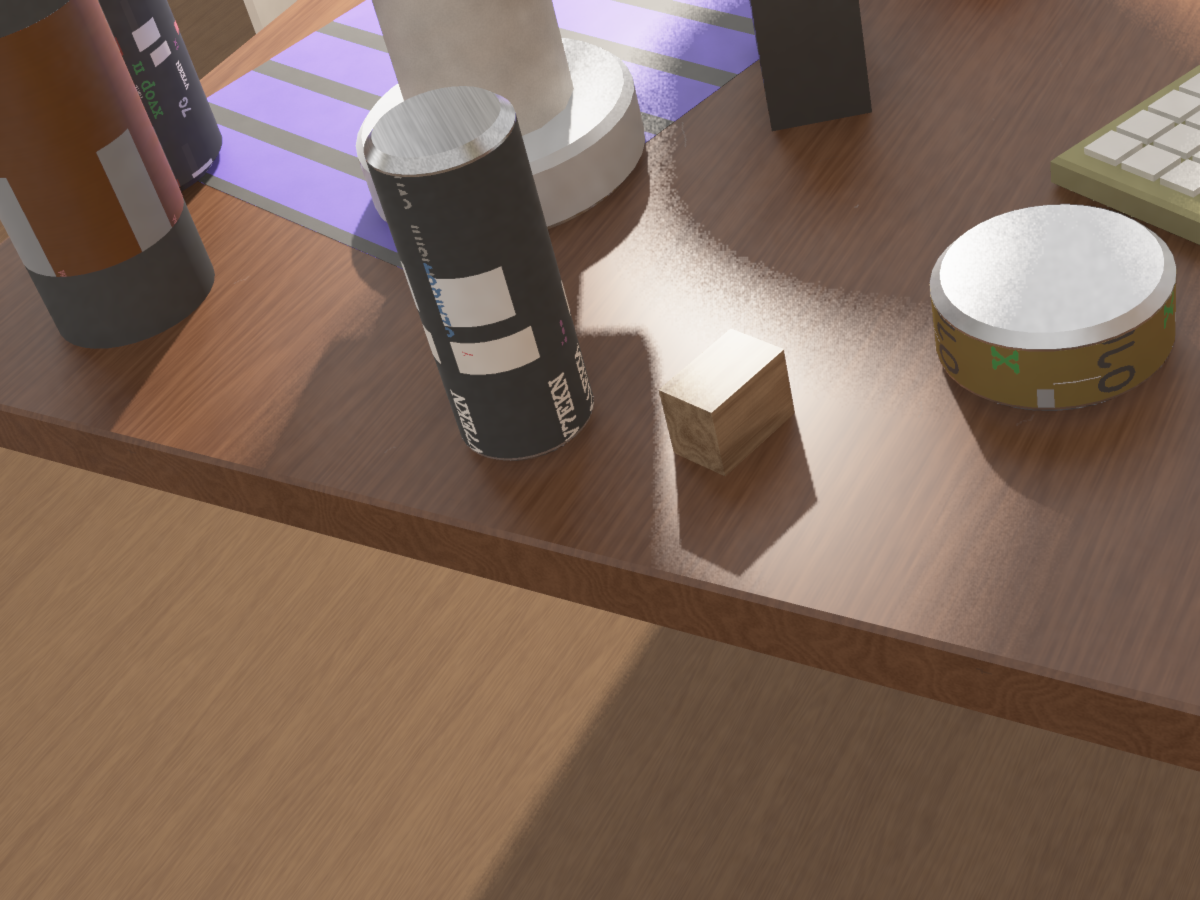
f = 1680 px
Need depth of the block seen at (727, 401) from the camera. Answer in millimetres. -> 587mm
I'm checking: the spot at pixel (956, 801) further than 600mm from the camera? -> yes
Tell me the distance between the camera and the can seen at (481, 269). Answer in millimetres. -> 572mm
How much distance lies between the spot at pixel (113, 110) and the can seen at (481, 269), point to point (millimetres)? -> 222mm
